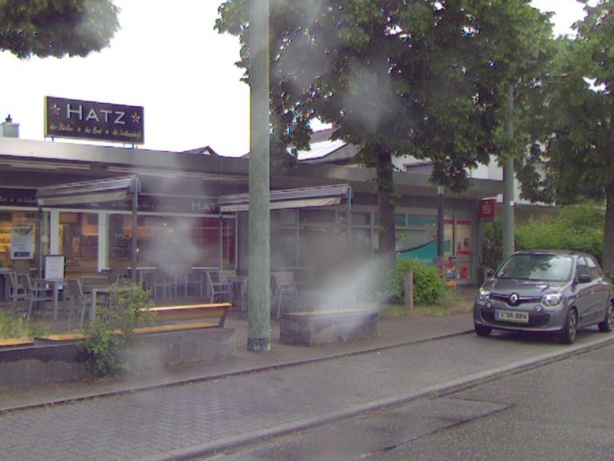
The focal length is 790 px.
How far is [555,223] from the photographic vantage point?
117 feet

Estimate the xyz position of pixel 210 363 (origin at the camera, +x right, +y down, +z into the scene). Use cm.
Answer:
(-125, 165, 1004)

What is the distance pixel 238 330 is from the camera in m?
13.3

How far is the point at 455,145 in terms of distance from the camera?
68.3ft

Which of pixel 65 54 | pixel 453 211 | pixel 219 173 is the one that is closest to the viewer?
pixel 65 54

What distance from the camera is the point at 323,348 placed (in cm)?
1152

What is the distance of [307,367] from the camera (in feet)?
33.1

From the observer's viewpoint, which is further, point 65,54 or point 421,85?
point 421,85

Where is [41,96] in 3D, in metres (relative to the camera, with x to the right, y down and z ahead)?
(-6.71, -3.28, 19.26)

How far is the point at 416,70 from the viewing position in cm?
1987

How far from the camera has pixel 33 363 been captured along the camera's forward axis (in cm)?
821

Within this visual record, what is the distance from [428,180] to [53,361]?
20.8 meters

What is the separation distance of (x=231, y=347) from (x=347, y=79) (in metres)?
8.54

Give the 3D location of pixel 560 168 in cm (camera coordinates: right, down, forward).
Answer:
(781, -183, 2567)

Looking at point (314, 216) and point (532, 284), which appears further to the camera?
point (314, 216)

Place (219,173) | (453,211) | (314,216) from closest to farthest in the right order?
(219,173) → (314,216) → (453,211)

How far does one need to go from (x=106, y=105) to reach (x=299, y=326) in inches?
419

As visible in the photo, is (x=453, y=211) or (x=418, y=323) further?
(x=453, y=211)

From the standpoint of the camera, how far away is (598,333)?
14808 mm

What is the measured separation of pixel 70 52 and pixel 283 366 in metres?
6.66

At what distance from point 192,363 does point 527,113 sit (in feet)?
67.7

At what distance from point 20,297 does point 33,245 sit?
222 centimetres

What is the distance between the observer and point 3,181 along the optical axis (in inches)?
775
